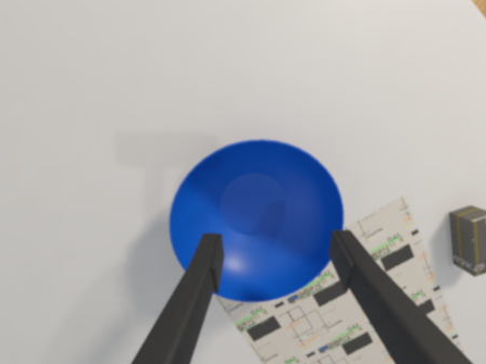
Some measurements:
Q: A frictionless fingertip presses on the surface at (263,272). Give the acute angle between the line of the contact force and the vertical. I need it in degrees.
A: 55
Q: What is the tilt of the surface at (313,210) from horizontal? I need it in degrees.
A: 48
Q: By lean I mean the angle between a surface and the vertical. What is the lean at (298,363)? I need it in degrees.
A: 90
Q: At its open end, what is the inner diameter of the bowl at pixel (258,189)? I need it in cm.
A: 11.8
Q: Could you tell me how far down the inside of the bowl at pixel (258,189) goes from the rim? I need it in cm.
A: 4.2
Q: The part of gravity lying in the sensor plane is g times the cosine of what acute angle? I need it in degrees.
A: 75
